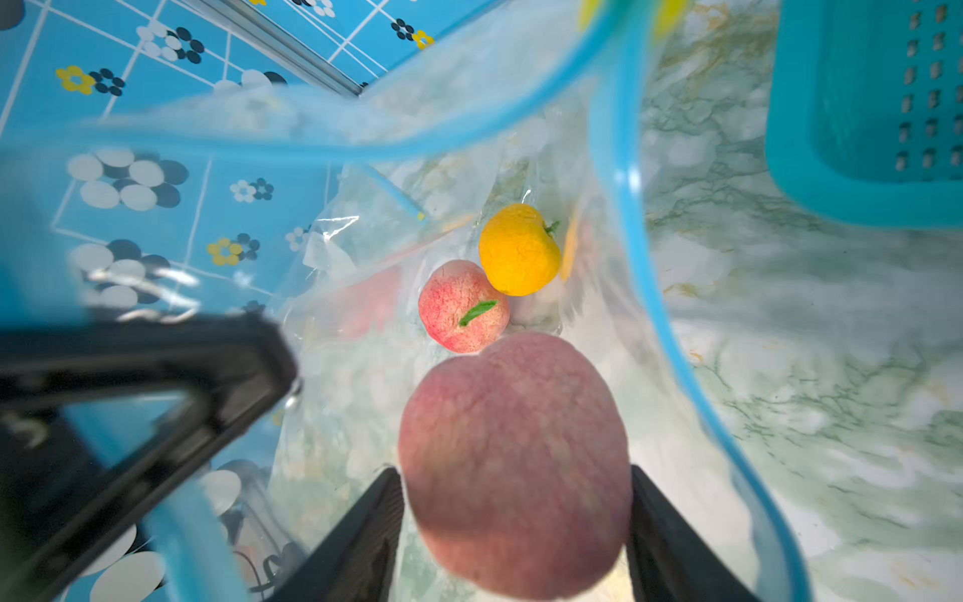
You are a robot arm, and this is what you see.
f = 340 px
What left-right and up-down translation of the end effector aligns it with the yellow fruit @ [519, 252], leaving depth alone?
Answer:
Right 1.3 centimetres / up 0.3 centimetres
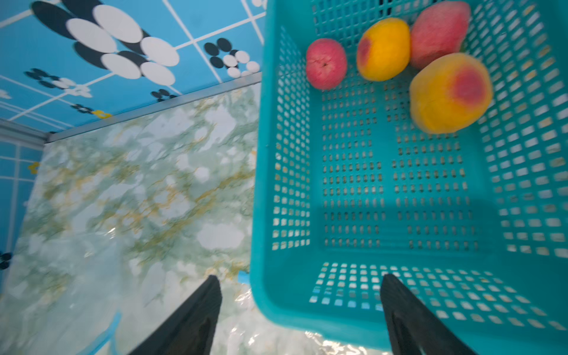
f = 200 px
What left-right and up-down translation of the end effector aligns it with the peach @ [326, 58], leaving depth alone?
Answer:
Right 3.8 centimetres / up 9.8 centimetres
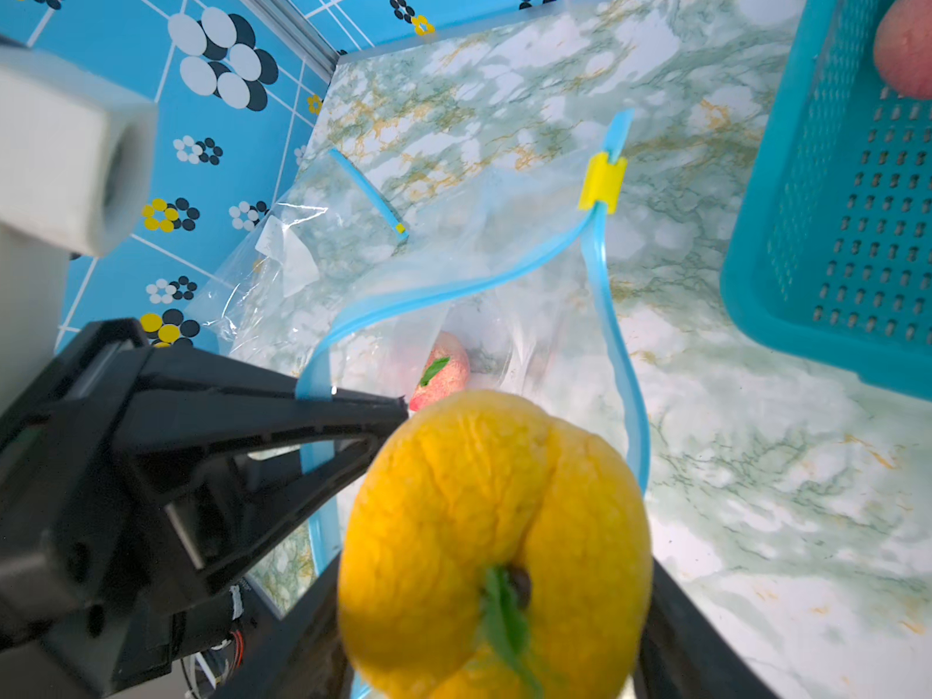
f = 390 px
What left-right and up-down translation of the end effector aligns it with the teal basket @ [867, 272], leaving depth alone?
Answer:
Right 25.0 centimetres / up 1.2 centimetres
